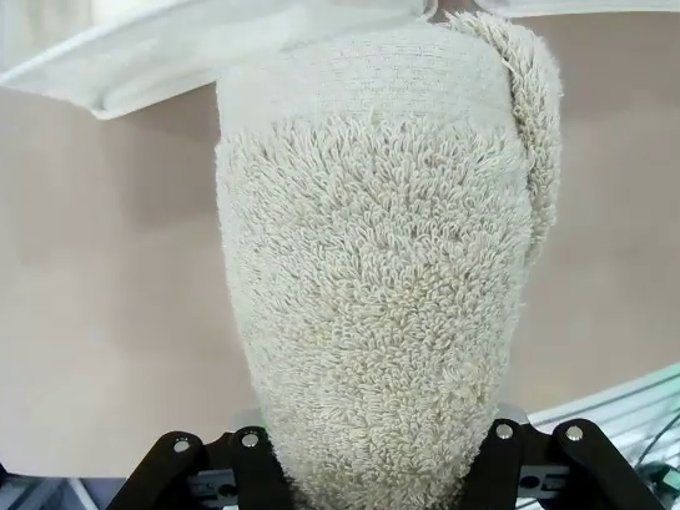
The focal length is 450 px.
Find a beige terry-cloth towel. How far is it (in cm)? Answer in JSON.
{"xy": [388, 158], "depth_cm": 7.8}
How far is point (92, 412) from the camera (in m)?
0.351
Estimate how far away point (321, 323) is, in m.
0.085
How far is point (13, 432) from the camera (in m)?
0.358
